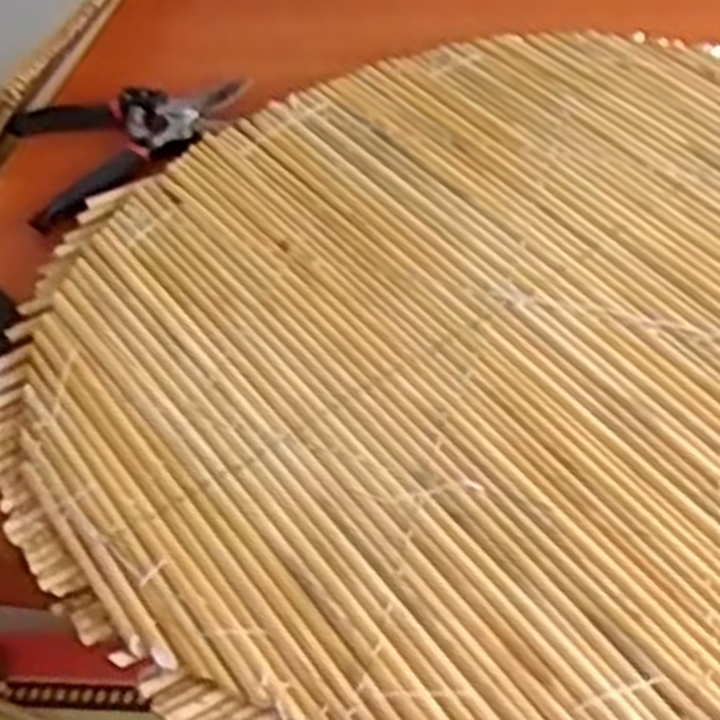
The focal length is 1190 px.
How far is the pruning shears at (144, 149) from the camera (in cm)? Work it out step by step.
Edge pixels: (22, 140), (237, 82)
Real size across the view ≈ 17.5 cm
Apparent size = √((237 − 22)² + (140 − 82)²) = 223 px
Distance from the camera = focal length × real size / apparent size = 1190 × 17.5 / 223 = 93.4 cm
